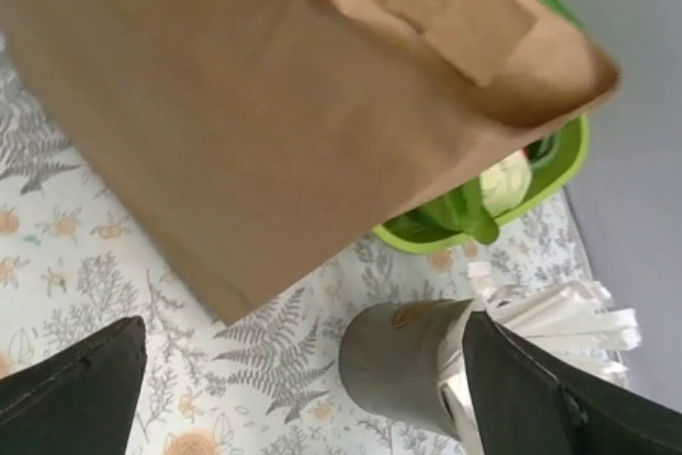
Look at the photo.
Prompt: What side-to-side motion aligns the claw with the brown paper bag seen at (274, 80)?
Response: left: 0.014 m

Prompt: how far do the fingers have to go forward to get to the brown paper bag seen at (274, 80)
Response: approx. 0.133 m

